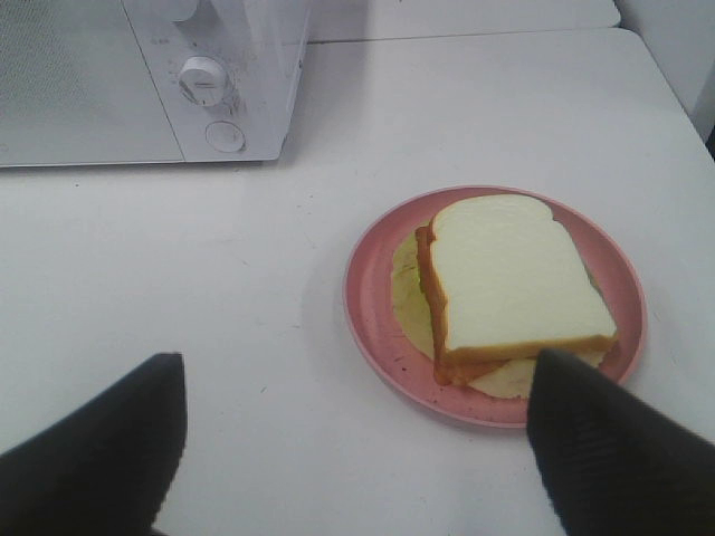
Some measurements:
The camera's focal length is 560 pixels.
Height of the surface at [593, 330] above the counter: 5.0 cm.
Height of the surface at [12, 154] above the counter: 3.2 cm.
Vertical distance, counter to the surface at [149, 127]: 5.9 cm.
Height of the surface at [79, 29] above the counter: 15.2 cm.
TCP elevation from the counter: 24.6 cm.
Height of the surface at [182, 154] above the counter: 2.6 cm.
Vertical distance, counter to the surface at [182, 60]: 12.4 cm.
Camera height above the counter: 35.7 cm.
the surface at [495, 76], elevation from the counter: 0.0 cm.
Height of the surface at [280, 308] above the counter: 0.0 cm.
